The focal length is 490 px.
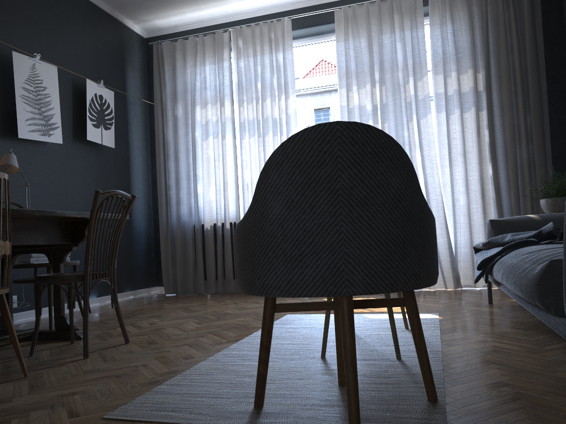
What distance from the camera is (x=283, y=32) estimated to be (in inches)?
195

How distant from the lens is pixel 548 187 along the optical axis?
11.5 feet

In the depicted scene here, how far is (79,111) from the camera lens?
4.51 m

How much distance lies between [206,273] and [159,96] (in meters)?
2.01

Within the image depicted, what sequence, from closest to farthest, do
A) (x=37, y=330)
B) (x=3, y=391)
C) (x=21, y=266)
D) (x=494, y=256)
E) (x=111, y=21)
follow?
(x=3, y=391)
(x=37, y=330)
(x=494, y=256)
(x=21, y=266)
(x=111, y=21)

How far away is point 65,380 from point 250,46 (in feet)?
13.2

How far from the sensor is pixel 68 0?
176 inches

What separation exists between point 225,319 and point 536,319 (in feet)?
6.27

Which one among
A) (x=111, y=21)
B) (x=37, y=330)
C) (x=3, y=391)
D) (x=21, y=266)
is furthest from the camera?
(x=111, y=21)

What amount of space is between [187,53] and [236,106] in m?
0.88

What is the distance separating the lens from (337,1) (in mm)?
5017

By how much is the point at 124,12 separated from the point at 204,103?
1252mm

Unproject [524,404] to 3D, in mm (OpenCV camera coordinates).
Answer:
(700, 535, 1420)

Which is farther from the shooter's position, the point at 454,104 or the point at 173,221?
the point at 173,221

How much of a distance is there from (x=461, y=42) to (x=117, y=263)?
3.89 meters

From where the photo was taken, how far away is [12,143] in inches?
148

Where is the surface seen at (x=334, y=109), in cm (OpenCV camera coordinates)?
(54, -117, 521)

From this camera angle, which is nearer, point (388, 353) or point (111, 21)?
point (388, 353)

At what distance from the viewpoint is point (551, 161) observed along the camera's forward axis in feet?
14.0

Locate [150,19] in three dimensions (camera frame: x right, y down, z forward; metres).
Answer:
(-1.45, -2.18, 5.33)

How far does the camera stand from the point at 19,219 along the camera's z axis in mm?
2517

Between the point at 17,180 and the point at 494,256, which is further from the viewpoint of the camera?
the point at 17,180

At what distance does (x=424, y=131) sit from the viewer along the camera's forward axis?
4.51 metres
